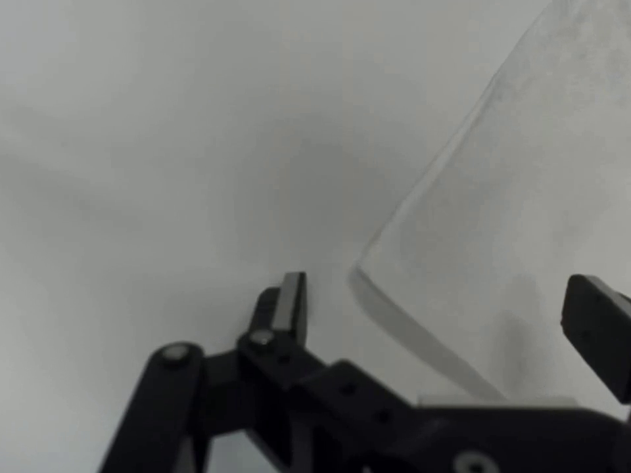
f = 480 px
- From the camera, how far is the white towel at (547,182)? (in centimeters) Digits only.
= 17.6
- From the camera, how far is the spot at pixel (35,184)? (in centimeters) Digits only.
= 14.8
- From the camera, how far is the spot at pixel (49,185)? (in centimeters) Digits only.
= 14.9
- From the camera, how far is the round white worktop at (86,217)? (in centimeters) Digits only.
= 15.2
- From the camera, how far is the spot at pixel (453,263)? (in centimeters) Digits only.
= 17.4
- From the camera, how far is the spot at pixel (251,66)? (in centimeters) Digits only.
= 15.4
